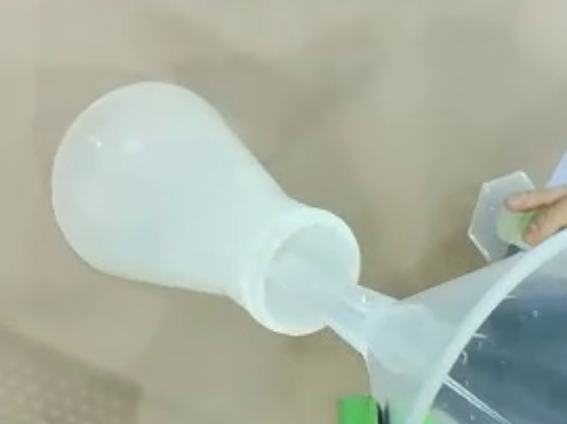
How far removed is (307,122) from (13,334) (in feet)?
0.695

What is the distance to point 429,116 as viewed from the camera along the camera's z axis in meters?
0.513

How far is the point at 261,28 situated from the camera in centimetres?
42.7

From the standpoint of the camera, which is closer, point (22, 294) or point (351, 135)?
point (22, 294)

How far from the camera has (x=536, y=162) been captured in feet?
1.926

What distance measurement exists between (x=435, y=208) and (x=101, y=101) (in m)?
0.259

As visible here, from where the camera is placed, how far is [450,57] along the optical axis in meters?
0.508

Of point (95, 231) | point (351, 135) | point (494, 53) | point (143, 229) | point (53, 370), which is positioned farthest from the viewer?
point (494, 53)

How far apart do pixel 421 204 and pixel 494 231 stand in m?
0.086

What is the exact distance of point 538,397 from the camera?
0.574 ft

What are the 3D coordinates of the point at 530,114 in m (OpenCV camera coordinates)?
(0.190, -0.078, 0.569)

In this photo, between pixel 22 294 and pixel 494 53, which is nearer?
pixel 22 294

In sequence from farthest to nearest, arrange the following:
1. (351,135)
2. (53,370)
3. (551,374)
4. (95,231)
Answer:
1. (351,135)
2. (53,370)
3. (95,231)
4. (551,374)

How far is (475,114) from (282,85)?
0.165 m

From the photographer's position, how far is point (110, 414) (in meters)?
0.438

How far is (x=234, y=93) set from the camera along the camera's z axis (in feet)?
1.409

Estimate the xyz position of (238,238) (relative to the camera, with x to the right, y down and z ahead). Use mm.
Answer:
(-17, 9, 278)

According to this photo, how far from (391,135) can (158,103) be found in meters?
0.173

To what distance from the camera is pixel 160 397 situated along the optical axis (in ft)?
1.491

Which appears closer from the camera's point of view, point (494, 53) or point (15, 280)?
point (15, 280)

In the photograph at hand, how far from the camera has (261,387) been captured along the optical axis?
0.496 meters

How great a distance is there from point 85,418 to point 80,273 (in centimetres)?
9.0

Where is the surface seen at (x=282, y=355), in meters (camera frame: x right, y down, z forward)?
(-0.001, 0.095, 0.499)
